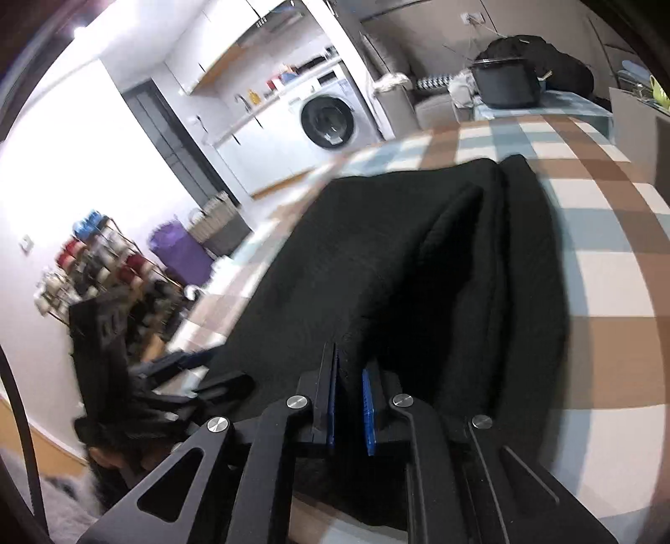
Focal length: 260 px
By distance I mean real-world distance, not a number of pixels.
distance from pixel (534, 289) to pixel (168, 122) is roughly twelve feet
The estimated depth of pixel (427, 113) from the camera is four feet.
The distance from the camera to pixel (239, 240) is six feet.
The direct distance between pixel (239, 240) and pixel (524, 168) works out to six feet.
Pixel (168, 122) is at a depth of seven feet.
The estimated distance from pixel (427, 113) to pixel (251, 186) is eight feet.
